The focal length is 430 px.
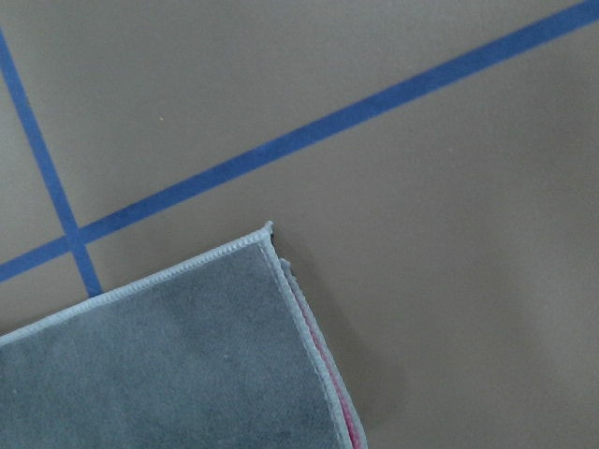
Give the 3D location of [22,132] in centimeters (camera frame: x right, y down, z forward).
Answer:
(-15.1, -5.0, 23.5)

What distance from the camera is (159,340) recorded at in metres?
0.228

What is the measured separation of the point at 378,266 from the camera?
7.89 inches

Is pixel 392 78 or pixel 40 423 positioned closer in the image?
pixel 392 78

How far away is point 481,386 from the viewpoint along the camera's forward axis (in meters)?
0.197

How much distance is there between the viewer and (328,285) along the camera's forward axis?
20.7 cm

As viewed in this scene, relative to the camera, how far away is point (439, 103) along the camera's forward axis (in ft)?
0.611

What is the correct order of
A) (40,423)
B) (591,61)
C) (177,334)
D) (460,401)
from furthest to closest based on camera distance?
(40,423) → (177,334) → (460,401) → (591,61)

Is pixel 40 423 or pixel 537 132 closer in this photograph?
pixel 537 132

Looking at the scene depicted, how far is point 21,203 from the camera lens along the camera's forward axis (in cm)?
24.1

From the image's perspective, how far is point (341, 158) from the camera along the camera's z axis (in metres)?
0.198

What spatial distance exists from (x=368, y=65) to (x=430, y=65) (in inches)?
1.05

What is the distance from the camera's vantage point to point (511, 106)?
0.180 meters

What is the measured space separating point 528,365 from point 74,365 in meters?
0.236

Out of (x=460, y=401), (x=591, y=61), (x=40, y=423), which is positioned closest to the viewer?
(x=591, y=61)

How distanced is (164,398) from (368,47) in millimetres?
204

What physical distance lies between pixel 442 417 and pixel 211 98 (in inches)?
7.37

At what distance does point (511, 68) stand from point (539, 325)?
0.111m

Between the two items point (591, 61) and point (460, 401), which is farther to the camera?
point (460, 401)

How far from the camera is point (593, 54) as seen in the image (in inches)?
6.75

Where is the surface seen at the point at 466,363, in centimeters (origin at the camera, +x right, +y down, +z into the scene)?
(7.6, 6.4, 19.7)

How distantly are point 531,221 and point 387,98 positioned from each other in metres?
0.081

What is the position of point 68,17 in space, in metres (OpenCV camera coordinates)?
(-0.119, -0.106, 0.221)
